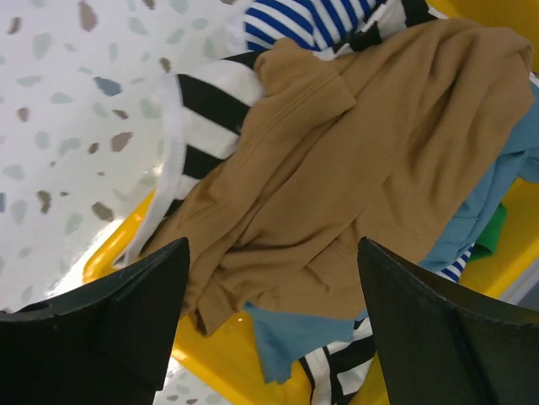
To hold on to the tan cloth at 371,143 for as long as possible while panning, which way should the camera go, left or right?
right

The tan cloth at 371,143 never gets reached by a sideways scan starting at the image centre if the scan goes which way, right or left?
left

